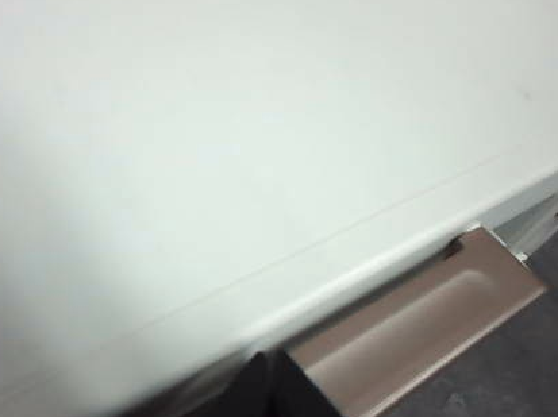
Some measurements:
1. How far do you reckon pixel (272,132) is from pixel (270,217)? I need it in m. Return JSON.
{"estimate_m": 0.029}
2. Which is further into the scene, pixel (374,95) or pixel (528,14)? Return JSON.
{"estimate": "pixel (528,14)"}
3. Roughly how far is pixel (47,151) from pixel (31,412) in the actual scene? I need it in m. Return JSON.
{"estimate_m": 0.061}
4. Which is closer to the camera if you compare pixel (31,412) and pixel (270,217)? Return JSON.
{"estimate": "pixel (31,412)"}
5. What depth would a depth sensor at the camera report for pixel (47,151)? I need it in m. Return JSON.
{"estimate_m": 0.144}
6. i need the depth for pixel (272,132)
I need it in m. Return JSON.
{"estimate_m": 0.167}
